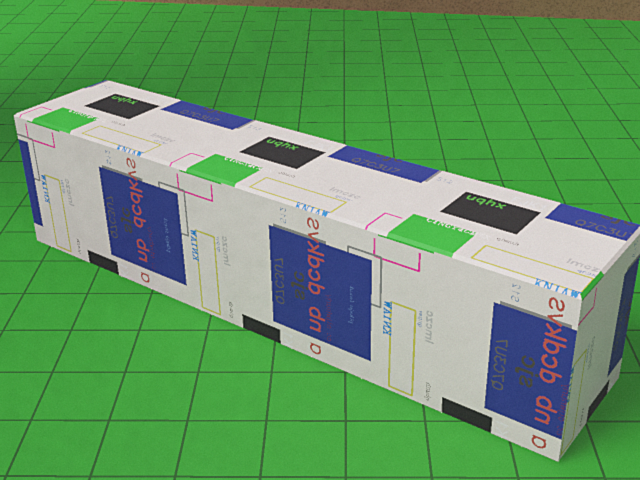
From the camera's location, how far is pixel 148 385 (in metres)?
0.247

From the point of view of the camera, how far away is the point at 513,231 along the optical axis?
22.1cm

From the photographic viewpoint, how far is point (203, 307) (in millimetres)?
275

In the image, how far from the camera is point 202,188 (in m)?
0.254

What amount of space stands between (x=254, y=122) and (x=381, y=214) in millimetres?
71

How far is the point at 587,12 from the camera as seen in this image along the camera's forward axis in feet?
1.765

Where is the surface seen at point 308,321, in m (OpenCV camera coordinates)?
(-0.003, 0.022, 0.250)

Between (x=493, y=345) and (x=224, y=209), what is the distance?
8.2cm

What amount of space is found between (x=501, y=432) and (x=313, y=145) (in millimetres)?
97

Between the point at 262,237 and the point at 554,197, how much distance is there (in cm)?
13.8

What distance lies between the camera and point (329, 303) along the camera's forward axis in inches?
9.54

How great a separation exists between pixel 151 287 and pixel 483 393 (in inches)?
4.48

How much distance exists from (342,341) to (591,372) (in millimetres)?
64

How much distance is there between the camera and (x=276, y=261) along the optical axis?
0.248m

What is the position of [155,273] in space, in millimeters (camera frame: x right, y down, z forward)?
(-50, 10, 283)

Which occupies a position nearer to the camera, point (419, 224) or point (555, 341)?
point (555, 341)

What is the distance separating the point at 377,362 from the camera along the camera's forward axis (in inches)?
9.47

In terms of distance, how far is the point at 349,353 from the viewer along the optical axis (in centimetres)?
24.5

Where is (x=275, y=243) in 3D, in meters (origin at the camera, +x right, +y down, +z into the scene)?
(-0.012, 0.001, 0.245)

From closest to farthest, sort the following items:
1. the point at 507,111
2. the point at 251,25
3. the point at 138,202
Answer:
the point at 138,202
the point at 507,111
the point at 251,25

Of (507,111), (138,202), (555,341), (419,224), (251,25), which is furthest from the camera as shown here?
(251,25)

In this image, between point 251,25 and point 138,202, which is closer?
point 138,202

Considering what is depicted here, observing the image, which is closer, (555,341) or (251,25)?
(555,341)
